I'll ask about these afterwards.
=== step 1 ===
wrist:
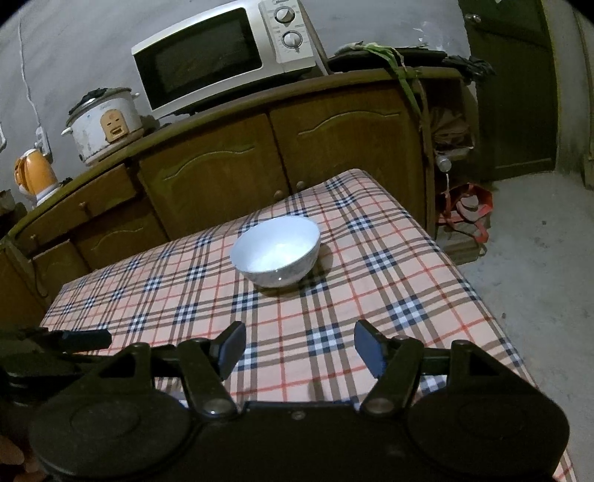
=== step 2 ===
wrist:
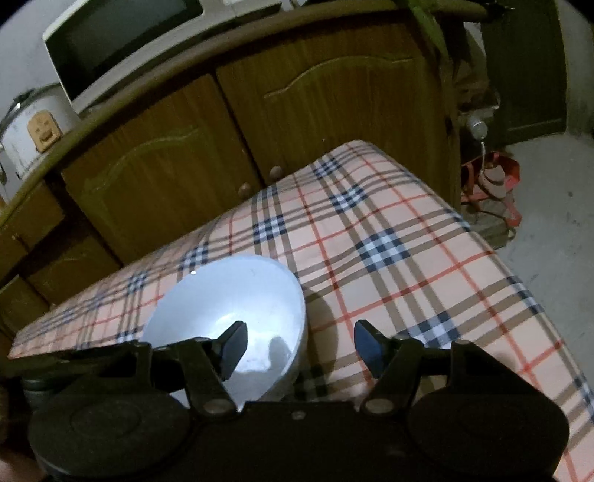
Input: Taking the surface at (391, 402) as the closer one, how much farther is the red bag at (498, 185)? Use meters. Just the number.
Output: 0.623
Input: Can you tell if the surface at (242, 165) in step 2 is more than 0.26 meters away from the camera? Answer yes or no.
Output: yes
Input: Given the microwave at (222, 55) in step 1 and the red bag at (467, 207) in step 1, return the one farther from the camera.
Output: red bag
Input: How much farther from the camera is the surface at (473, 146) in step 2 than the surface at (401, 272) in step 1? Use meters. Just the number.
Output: 0.181
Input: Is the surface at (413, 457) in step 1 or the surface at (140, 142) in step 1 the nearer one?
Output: surface at (413, 457) in step 1
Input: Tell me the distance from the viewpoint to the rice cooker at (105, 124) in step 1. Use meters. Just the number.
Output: 0.681
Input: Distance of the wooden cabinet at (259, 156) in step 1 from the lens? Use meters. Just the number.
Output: 0.654
